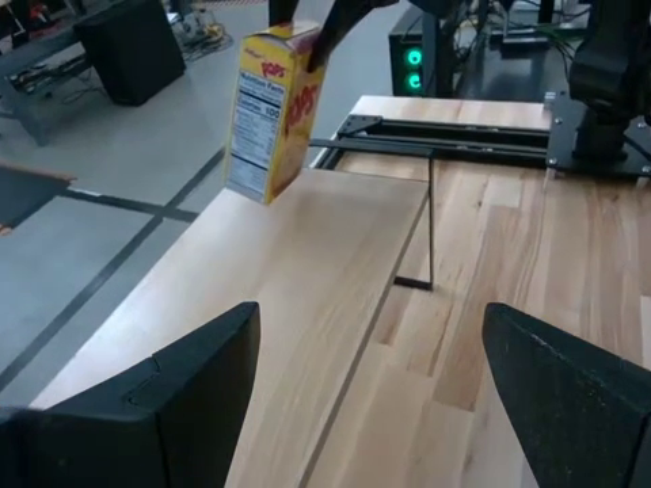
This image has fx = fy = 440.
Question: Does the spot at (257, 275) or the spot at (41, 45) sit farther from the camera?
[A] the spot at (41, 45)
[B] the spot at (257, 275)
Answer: A

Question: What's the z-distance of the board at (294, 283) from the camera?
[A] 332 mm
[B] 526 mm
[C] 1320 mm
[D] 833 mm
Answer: A

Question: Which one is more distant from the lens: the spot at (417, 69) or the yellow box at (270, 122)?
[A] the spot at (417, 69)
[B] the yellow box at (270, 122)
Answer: A

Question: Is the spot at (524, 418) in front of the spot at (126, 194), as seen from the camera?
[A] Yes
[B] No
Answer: A

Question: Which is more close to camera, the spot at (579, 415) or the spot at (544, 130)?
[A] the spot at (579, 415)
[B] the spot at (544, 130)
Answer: A

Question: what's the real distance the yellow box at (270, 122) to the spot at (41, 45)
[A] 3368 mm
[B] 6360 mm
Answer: A

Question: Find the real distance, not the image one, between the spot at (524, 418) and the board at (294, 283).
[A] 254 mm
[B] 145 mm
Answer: A

